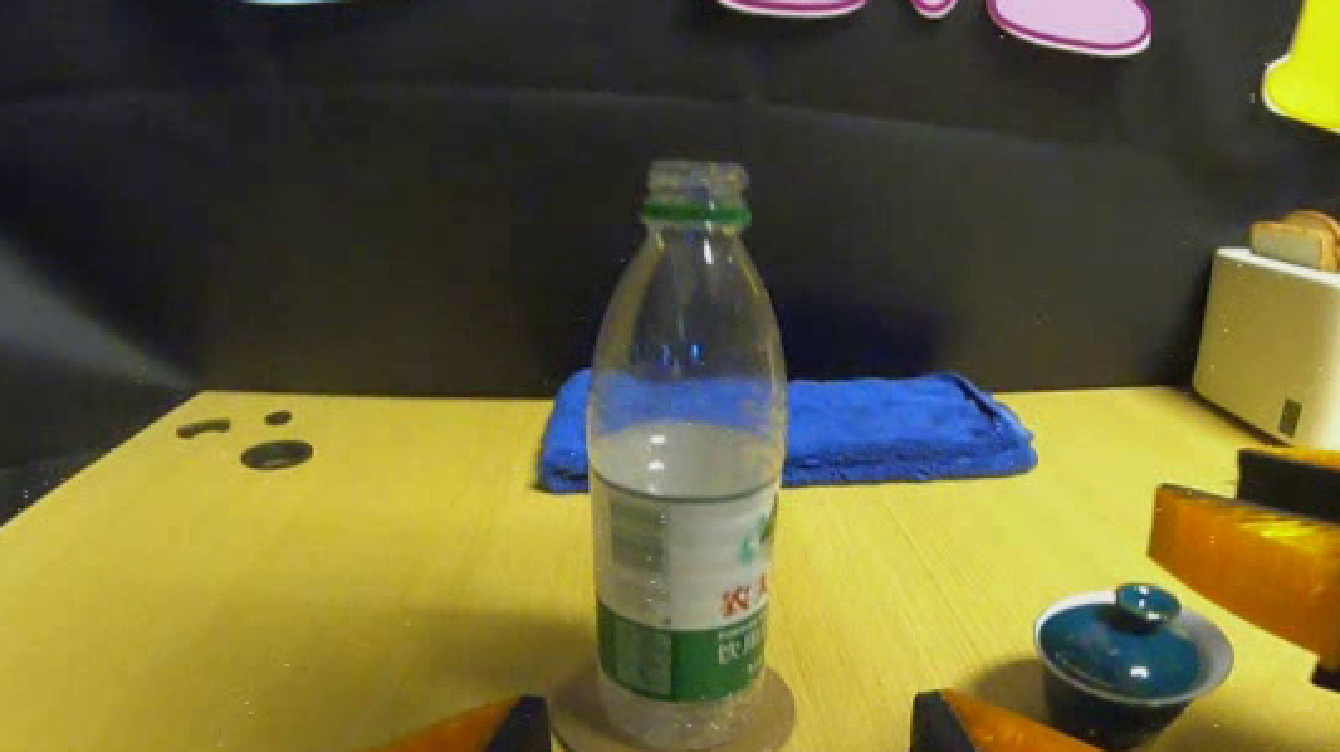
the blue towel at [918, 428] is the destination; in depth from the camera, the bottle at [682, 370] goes farther
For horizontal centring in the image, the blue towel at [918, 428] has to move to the left.
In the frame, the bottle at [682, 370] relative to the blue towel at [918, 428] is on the left.
